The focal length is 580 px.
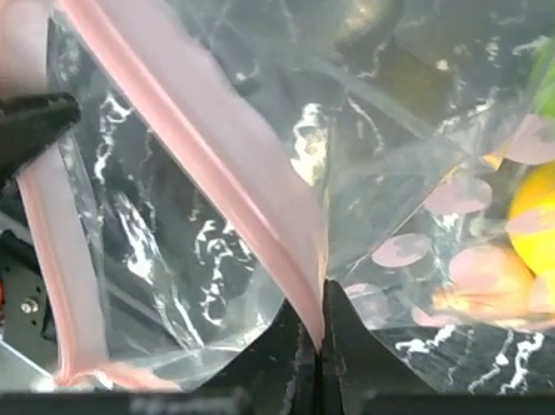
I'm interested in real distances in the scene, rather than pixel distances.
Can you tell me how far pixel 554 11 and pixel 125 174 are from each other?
0.326 metres

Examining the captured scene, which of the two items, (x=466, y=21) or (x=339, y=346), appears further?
(x=466, y=21)

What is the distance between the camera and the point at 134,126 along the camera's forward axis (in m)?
0.451

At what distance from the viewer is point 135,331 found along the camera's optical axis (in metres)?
0.517

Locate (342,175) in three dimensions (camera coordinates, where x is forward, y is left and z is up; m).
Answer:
(0.382, -0.043, 0.021)

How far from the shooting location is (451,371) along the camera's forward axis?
39.0cm

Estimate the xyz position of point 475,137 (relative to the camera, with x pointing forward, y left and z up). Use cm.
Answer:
(33.6, -11.7, 4.2)

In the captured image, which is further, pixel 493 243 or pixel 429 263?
pixel 429 263

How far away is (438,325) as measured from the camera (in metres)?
0.383

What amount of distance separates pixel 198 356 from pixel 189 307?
0.150 ft

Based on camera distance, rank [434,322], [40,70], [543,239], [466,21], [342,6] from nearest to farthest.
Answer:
[40,70] → [543,239] → [466,21] → [342,6] → [434,322]

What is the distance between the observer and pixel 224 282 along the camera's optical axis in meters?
0.457

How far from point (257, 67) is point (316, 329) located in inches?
11.93

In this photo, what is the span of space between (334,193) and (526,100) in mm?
134

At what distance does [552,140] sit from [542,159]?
1.2cm

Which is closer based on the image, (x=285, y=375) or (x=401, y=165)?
(x=285, y=375)

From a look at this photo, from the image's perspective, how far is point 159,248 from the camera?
0.477m

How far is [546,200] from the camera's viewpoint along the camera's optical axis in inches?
11.20

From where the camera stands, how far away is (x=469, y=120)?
13.17 inches

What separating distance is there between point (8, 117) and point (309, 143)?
23.1 centimetres

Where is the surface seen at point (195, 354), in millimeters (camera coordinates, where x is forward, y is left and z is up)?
(495, 69, -125)

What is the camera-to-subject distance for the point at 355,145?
37.2 cm

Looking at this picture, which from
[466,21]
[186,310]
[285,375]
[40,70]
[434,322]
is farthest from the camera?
[186,310]
